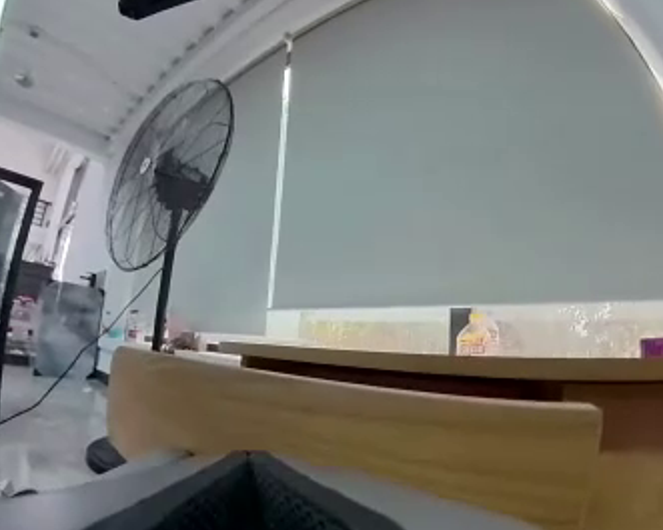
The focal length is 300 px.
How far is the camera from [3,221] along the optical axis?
771mm

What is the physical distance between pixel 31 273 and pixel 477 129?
4.104 meters

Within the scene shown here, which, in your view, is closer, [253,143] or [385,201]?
[385,201]

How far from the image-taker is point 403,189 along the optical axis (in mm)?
1236

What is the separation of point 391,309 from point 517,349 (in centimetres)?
44.8

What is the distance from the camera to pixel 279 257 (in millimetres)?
1469

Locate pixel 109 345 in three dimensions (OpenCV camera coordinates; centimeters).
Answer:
(-173.9, 61.8, 192.2)

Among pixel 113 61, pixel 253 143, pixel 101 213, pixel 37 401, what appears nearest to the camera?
pixel 37 401

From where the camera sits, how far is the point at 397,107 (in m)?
1.350

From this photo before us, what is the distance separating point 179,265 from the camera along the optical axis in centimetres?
191.9

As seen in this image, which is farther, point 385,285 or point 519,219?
point 385,285

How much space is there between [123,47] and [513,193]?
3.089 meters

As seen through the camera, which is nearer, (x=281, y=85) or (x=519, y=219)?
(x=519, y=219)

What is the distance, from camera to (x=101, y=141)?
304.1 cm

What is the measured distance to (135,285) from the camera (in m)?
2.250

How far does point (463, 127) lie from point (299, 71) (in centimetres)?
115.8

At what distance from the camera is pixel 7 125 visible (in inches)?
83.36

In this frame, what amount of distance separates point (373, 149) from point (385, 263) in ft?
1.738

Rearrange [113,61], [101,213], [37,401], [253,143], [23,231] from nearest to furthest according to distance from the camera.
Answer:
[23,231]
[37,401]
[253,143]
[113,61]
[101,213]

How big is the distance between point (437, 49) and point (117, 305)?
9.376 ft

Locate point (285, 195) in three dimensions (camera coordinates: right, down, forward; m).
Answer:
(-0.228, -0.365, 1.558)

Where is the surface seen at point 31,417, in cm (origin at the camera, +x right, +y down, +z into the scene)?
(-128.0, 65.5, 80.3)

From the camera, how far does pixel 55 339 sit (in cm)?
169.8
